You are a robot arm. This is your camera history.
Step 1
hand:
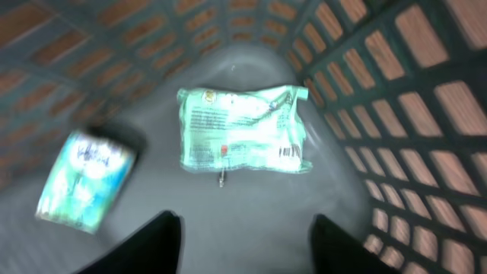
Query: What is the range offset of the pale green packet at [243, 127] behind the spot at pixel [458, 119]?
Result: 10.5 cm
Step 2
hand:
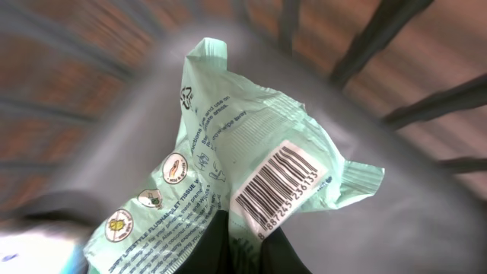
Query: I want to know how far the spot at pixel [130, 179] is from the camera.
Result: 15.8 cm
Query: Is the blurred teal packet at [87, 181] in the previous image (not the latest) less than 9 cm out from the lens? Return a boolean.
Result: false
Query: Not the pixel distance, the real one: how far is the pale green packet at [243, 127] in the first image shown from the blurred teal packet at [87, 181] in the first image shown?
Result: 13.8 cm
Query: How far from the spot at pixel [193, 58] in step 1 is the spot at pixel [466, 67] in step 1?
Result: 17.9 cm
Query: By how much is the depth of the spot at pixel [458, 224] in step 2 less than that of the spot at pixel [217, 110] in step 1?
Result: 8.2 cm
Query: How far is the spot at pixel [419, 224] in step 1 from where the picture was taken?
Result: 17.4 cm
